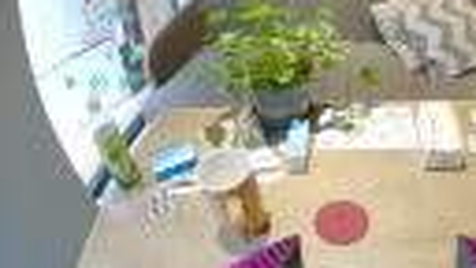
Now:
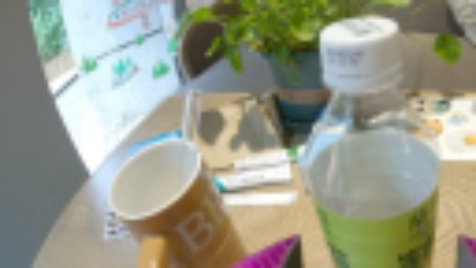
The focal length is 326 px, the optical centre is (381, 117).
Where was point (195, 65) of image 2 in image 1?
[159, 75]
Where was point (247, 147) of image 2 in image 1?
[244, 147]
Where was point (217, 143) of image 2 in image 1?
[222, 146]
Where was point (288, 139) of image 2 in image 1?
[269, 140]
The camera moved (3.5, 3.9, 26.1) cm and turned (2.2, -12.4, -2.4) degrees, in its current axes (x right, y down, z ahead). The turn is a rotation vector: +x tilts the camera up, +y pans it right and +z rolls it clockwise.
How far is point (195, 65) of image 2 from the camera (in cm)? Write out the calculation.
Same point in image 1: (159, 75)
Lens distortion: too large to triangulate
Estimated depth: about 113.8 cm
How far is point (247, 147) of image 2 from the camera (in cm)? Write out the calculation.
Same point in image 1: (244, 147)
Lens distortion: too large to triangulate
Estimated depth: about 40.9 cm
